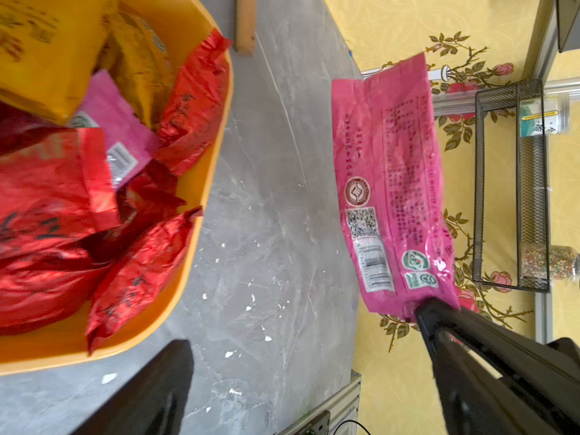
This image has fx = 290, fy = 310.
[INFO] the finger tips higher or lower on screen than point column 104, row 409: Higher
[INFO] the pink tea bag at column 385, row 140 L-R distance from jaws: Right by 0.040 m
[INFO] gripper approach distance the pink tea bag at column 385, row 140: 0.084 m
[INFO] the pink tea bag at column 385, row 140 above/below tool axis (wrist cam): Up by 0.044 m
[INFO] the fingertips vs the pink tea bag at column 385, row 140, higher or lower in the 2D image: Lower
